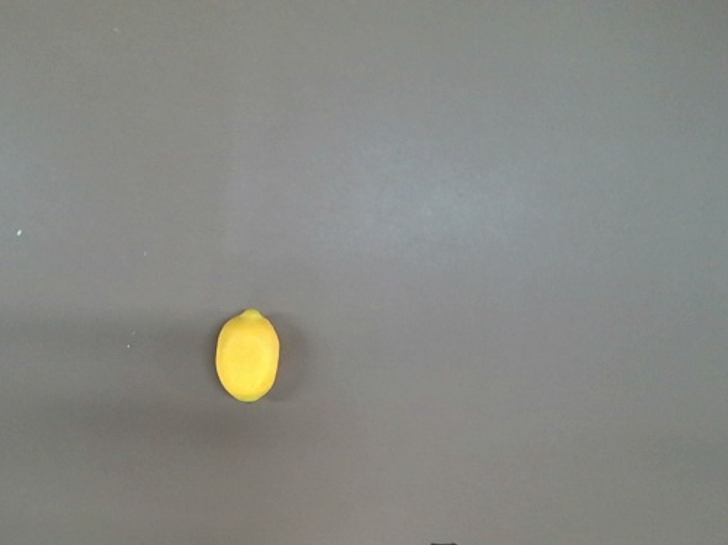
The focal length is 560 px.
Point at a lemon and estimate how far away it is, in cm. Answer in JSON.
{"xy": [247, 342], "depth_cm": 53.5}
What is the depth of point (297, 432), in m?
0.603
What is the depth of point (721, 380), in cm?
57.5
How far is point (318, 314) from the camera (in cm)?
58.0
